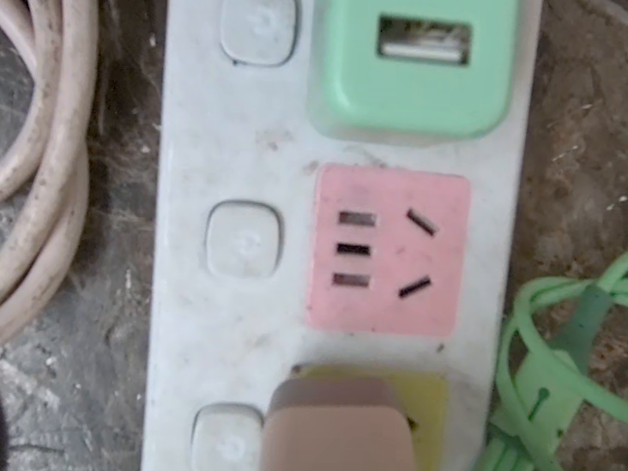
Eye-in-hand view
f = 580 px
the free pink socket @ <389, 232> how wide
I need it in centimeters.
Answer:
approximately 3.3 centimetres
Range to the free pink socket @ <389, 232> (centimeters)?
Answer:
approximately 12.4 centimetres
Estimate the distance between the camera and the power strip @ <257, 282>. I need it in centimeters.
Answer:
approximately 12.2 centimetres
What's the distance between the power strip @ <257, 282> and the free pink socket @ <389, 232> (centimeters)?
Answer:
approximately 3.0 centimetres
